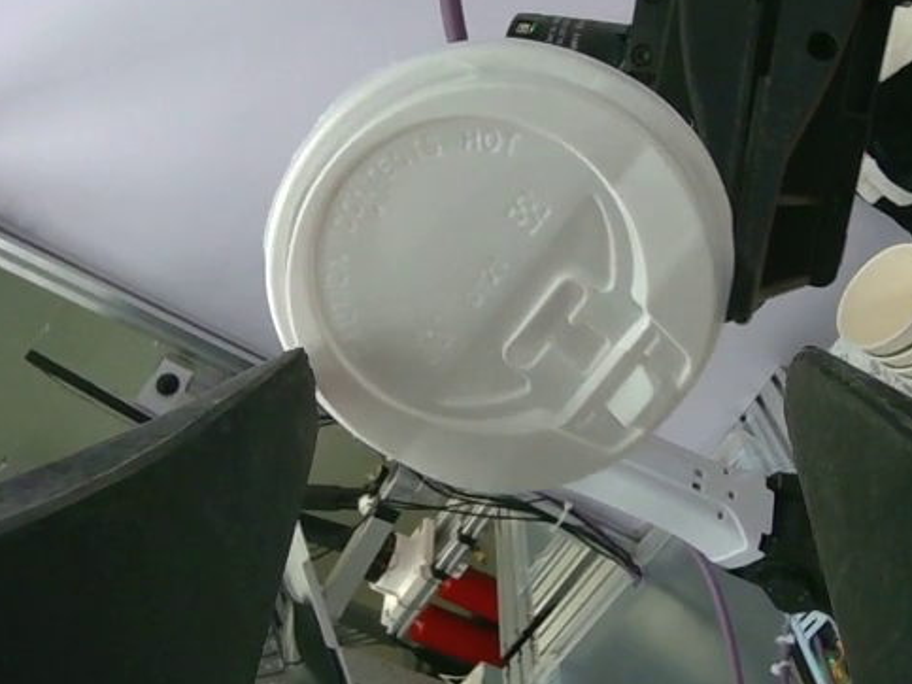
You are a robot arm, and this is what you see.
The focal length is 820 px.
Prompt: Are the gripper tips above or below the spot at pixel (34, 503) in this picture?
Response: above

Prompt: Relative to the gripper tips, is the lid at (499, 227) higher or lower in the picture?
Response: higher

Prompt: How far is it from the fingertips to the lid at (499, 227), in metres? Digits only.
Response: 0.025

